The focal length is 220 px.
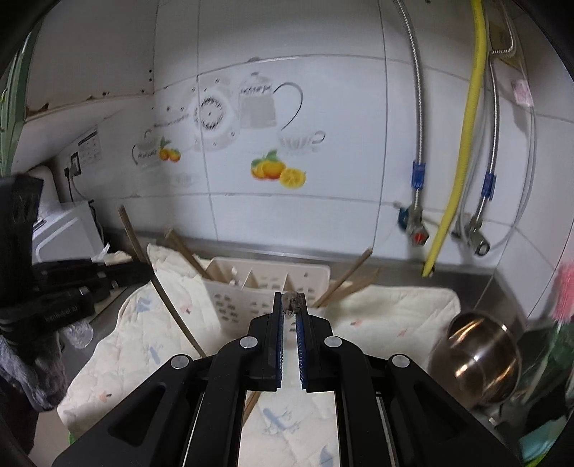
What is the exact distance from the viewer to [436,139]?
0.265 m

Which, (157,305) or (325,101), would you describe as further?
(157,305)

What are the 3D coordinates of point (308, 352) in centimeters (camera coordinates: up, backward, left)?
(-3.8, -7.1, -0.8)

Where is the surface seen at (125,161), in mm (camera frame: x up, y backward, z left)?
(218, -437, 422)

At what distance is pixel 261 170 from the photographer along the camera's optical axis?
379mm

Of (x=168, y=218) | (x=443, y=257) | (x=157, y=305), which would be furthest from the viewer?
(x=168, y=218)

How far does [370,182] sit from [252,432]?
434mm

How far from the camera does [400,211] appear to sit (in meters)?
0.345

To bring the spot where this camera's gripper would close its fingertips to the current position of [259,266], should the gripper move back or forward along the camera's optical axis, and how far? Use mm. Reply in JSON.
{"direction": "forward", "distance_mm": 234}

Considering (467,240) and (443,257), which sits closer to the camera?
(467,240)

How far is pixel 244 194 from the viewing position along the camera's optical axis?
41.3 cm

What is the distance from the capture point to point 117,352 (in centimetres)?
31.8

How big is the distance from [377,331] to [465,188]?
1.018ft

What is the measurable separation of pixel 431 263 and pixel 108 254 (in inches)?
32.63

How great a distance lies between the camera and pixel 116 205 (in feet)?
1.736

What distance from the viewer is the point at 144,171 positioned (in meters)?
0.440

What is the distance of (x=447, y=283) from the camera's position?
36.3 cm

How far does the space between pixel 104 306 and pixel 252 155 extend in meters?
0.549

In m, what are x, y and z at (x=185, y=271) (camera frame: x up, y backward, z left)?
(-0.066, -0.492, 0.243)

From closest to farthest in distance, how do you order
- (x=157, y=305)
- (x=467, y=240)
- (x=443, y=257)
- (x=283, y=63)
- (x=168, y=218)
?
(x=283, y=63) → (x=467, y=240) → (x=443, y=257) → (x=157, y=305) → (x=168, y=218)

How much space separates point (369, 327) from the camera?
0.391 m

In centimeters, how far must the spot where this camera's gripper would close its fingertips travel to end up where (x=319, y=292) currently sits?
23.9

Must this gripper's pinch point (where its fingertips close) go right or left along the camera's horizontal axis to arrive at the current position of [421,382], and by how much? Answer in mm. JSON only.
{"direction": "right", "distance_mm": 40}

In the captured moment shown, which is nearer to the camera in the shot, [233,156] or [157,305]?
[233,156]

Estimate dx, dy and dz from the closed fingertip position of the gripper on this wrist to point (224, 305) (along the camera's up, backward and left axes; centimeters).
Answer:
(-6.3, -21.1, 10.1)

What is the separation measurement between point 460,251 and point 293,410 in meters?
0.424

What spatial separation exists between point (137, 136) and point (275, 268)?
1.477 feet
